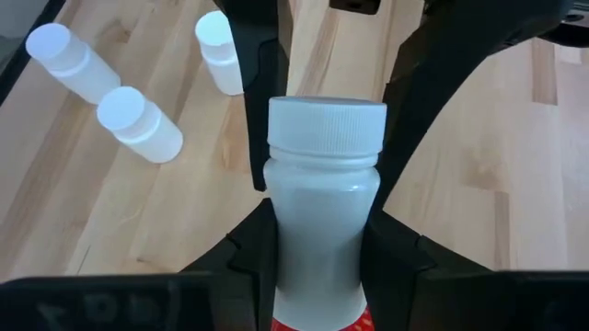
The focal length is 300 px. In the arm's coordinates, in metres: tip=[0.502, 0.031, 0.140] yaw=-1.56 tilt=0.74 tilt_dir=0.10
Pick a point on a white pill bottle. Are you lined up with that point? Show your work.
White pill bottle: at (324, 193)
Spot straight below the gripper: (320, 216)
Error right in the image ≈ 0.001 m
Error up in the image ≈ -0.001 m
Image right, in the arm's axes = (cos(yaw), sin(yaw)) = (cos(-1.56), sin(-1.56)) = (0.011, -1.000)
Image up, in the arm's axes = (-sin(yaw), cos(yaw)) = (1.000, 0.011)
Move = error right × image right + error up × image up = 0.001 × (0.011, -1.000) + (-0.001) × (1.000, 0.011) = (-0.001, -0.001) m
New position = tip + move = (0.502, 0.031) + (-0.001, -0.001) = (0.501, 0.030) m
Distance to move = √((-0.001)² + (-0.001)²) = 0.001 m
Lined up (within 0.02 m)? 0.001 < 0.02, so yes
